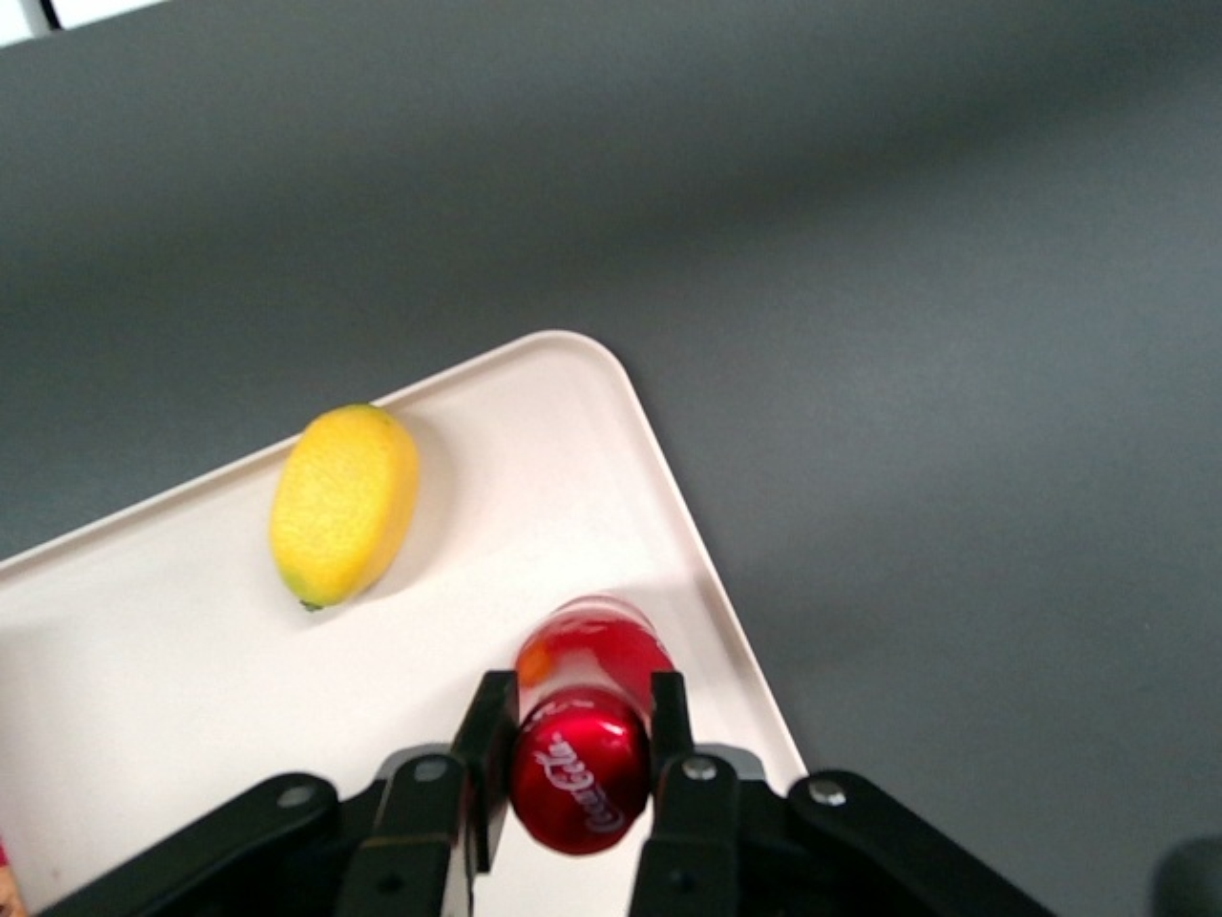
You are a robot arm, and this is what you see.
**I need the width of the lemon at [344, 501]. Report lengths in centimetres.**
approx. 5.4 cm

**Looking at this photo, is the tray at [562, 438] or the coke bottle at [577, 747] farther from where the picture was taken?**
the tray

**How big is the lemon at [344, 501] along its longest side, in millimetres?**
approx. 82 mm

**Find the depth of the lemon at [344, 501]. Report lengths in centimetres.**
approx. 28.9 cm

